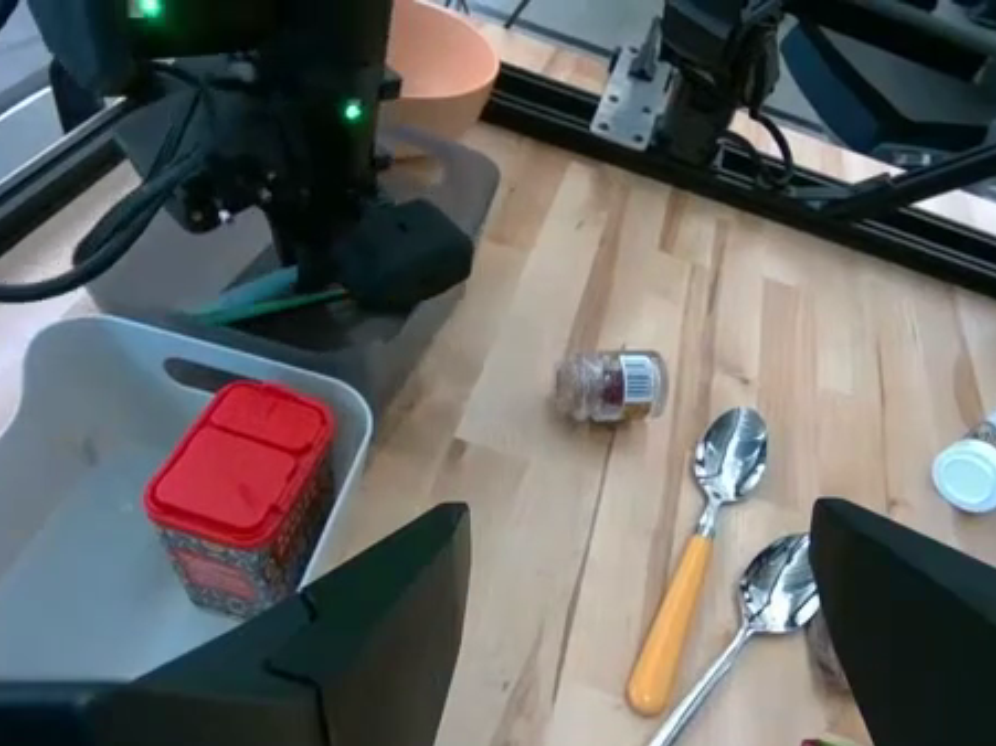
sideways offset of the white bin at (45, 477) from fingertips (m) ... left: 0.24
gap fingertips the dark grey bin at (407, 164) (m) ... 0.39
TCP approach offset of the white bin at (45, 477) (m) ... 0.18
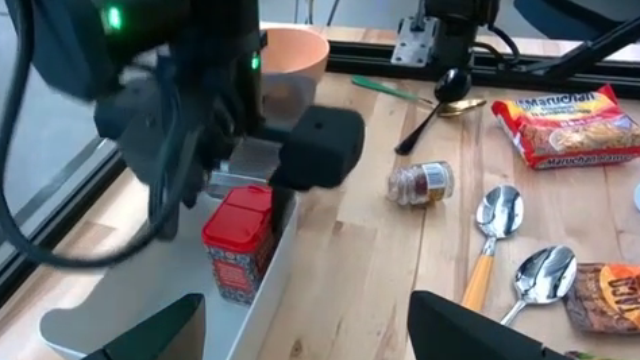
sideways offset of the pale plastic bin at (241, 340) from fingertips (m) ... left: 0.03
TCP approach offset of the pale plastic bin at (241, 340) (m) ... 0.15
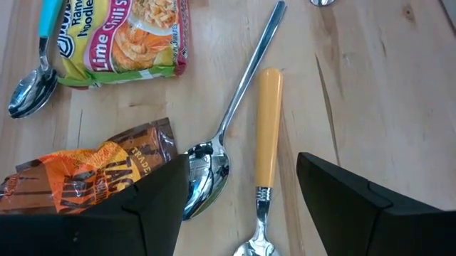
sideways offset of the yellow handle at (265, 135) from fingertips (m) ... right: 0.02
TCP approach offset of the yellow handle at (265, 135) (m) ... 0.07
